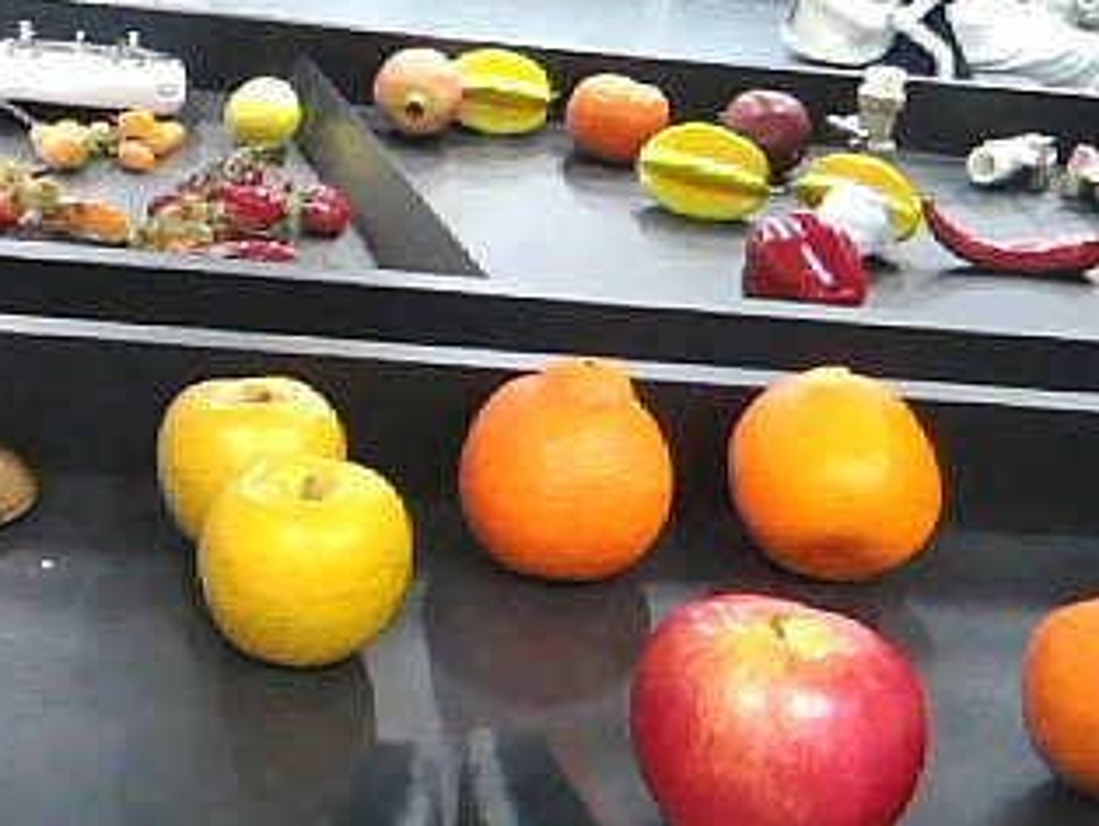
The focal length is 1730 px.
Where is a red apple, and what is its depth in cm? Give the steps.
Location: (775, 712)
Edge pixels: (630, 704), (918, 776)
Size in the image = sqrt((918 - 630)^2 + (776 - 704)^2) = 297 px
True size ≈ 9.6 cm
Depth = focal length * true size / size in the image = 1730 * 9.6 / 297 = 55.9 cm
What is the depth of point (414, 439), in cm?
82.8
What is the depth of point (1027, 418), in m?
0.859
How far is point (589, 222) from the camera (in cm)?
132.6
